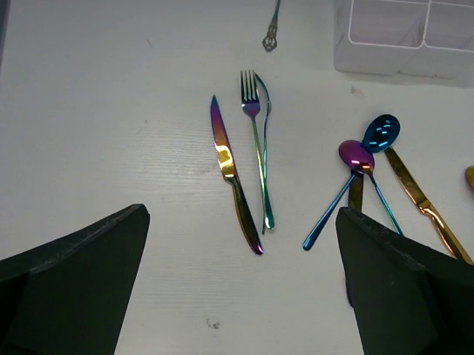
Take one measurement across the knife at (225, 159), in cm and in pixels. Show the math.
Actual size: about 19.8 cm
Opposite edges: (210, 108), (255, 253)
Size in the image = sqrt((255 - 210)^2 + (253 - 108)^2) = 152 px
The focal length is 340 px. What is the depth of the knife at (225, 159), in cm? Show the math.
Distance from the camera = focal length * actual size / size in the image = 340 * 19.8 / 152 = 44.3 cm
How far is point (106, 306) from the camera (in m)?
0.11
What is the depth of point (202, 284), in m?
0.41
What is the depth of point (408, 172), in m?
0.45
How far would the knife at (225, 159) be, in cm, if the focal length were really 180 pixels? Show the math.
Distance from the camera = focal length * actual size / size in the image = 180 * 19.8 / 152 = 23.4 cm
